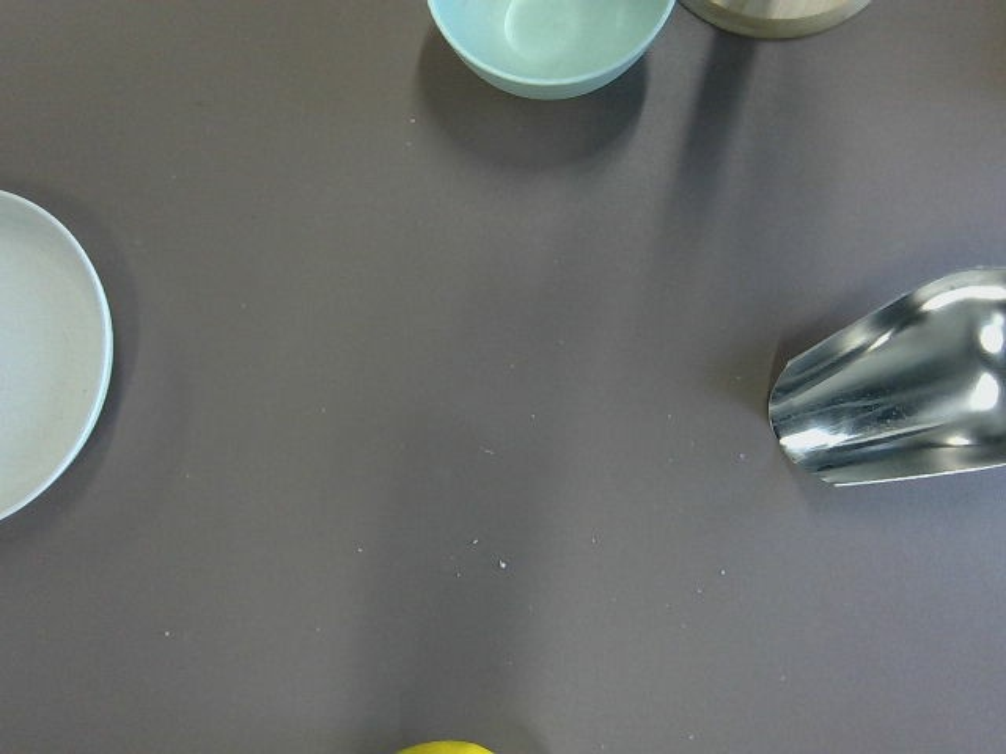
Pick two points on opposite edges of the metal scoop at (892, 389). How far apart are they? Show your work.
Real span ≈ 8.9 cm
Opposite edges: (883, 308), (903, 478)
Span in the image = sqrt((903 - 883)^2 + (478 - 308)^2) = 171 px
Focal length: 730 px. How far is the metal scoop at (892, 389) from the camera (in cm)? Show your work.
Distance = focal length * real span / span in the image = 730 * 8.9 / 171 = 38.0 cm
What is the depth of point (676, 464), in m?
0.40
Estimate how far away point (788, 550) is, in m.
0.39
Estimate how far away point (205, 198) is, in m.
0.44
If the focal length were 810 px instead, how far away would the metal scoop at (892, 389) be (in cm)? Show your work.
Distance = focal length * real span / span in the image = 810 * 8.9 / 171 = 42.2 cm
